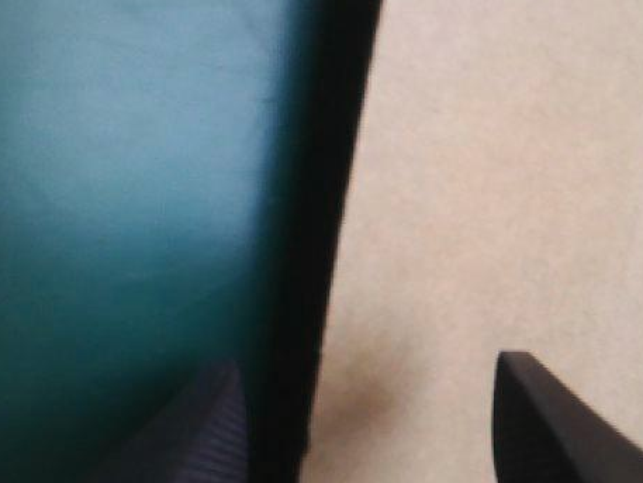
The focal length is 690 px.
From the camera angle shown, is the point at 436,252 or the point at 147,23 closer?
the point at 147,23

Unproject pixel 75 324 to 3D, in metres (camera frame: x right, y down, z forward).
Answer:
(-0.042, 0.014, 0.123)

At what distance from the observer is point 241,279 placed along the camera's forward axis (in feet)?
0.445

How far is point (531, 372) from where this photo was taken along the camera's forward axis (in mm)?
105

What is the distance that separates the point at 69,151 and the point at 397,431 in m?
0.090

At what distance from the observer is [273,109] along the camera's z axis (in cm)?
13.3

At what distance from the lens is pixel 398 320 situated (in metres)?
0.150

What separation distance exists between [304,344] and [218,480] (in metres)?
0.045

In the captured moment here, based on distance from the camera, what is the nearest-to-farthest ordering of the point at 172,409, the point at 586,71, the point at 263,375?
1. the point at 172,409
2. the point at 263,375
3. the point at 586,71

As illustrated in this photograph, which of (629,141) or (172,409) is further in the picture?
(629,141)

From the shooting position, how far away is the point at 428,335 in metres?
0.155

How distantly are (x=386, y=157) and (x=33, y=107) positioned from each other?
6.5 centimetres

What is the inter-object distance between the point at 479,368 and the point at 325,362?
0.043 metres

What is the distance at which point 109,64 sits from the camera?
119 mm

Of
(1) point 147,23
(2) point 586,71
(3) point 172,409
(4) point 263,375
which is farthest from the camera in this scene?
(2) point 586,71

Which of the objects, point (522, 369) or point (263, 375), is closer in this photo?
point (522, 369)

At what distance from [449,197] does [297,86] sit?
0.138ft

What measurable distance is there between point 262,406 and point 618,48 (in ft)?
0.397

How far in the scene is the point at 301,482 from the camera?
0.147m

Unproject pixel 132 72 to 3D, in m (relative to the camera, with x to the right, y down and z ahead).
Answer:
(-0.032, -0.029, 0.121)

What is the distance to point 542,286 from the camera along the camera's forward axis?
0.170m

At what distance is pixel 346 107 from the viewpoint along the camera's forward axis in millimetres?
138

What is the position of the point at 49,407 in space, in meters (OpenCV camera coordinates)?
(-0.046, 0.028, 0.123)
